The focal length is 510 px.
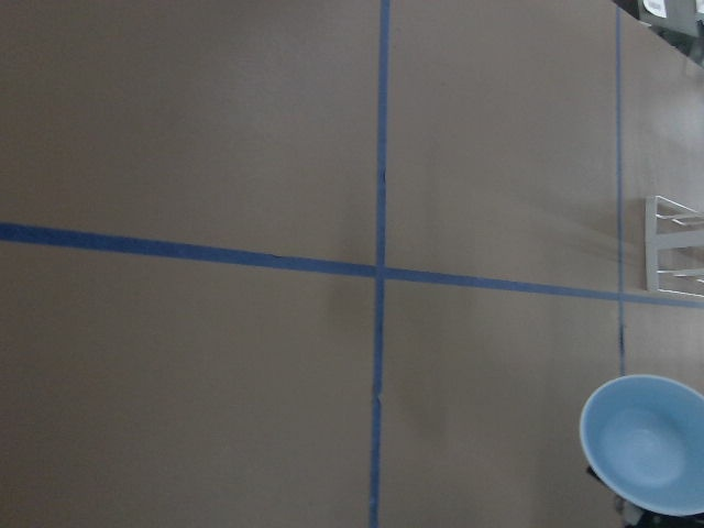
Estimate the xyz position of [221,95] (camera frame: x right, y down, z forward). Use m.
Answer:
(-0.092, -0.121, 0.360)

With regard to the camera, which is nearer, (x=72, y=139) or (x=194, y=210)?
(x=72, y=139)

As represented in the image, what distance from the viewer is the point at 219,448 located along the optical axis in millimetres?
347

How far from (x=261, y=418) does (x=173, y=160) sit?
189 mm

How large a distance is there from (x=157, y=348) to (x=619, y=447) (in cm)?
33.4

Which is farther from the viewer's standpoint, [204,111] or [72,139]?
[204,111]

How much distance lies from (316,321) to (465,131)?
0.249 metres

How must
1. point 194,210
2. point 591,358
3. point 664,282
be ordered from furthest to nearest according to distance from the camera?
point 664,282 → point 591,358 → point 194,210

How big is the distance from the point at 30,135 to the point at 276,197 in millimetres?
158

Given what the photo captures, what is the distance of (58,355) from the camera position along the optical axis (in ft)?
0.969

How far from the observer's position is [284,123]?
38.7 centimetres

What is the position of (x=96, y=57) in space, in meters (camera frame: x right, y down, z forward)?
(-0.158, -0.129, 0.314)

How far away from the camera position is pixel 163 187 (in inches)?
13.16

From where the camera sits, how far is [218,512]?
34.4 cm

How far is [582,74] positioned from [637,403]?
427mm

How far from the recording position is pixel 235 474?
13.86 inches

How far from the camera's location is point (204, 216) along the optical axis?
0.349m

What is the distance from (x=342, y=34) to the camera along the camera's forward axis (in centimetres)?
42.3

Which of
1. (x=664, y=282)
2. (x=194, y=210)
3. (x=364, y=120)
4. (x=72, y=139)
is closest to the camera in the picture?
(x=72, y=139)

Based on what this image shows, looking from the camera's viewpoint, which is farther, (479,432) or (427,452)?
(479,432)

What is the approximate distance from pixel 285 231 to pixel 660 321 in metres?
0.593

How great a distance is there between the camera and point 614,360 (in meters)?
0.638

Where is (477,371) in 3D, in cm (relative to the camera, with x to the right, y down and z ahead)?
(12.1, 10.1, 49.6)
